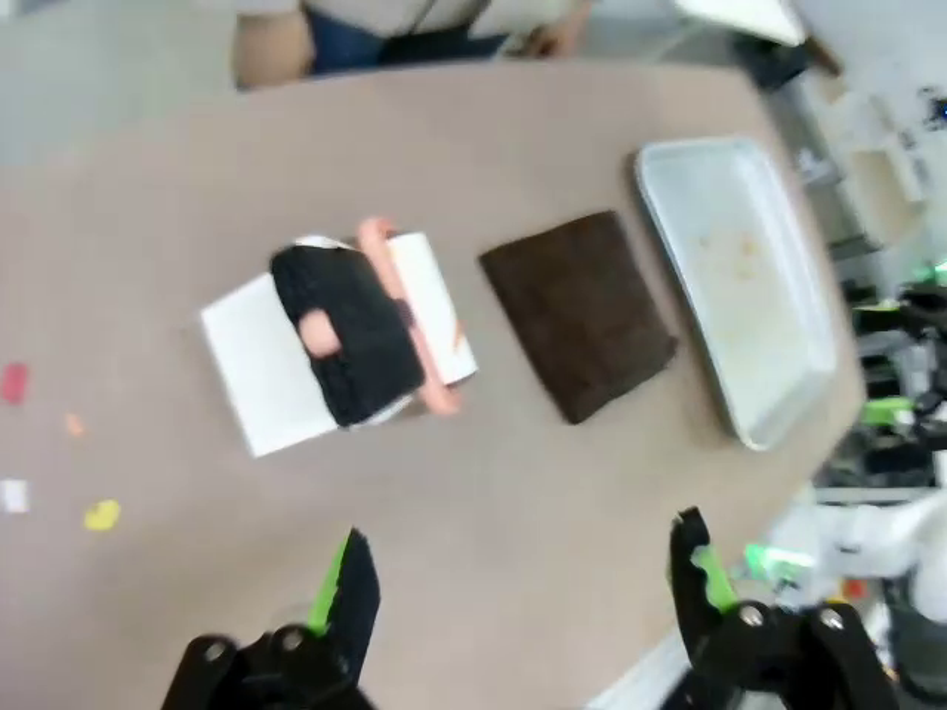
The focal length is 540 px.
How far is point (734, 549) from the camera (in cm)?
54.8
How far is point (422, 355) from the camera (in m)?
0.332
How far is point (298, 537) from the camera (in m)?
0.340
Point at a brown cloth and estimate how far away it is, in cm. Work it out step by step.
Position in the image: (570, 289)
Edge pixels: (545, 233), (625, 393)
Size in the image = √((625 − 545)² + (393 − 233)²) = 179 px
Actual size ≈ 16.1 cm
Distance = focal length × actual size ÷ size in the image = 540 × 16.1 ÷ 179 = 48.6 cm
